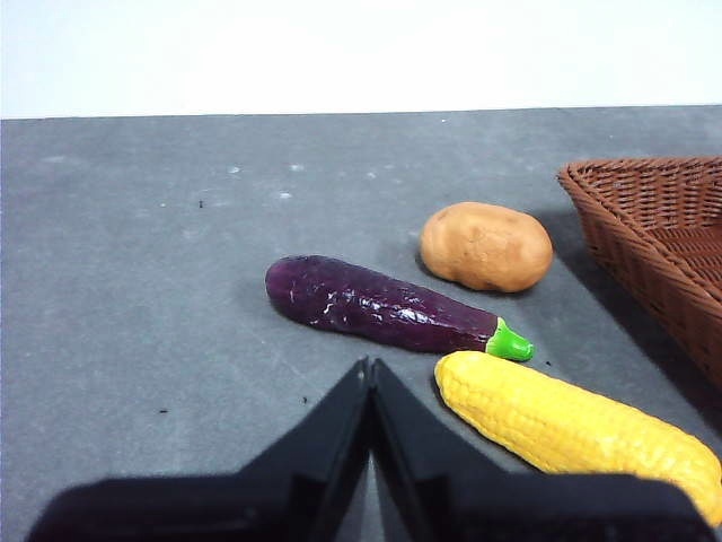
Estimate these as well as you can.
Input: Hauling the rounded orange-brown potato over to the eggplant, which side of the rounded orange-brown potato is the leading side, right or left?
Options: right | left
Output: left
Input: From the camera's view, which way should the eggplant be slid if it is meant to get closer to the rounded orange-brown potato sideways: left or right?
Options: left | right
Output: right
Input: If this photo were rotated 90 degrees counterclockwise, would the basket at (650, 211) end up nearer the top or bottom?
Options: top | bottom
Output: top
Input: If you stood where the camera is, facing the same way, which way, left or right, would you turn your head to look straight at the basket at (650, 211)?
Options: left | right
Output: right
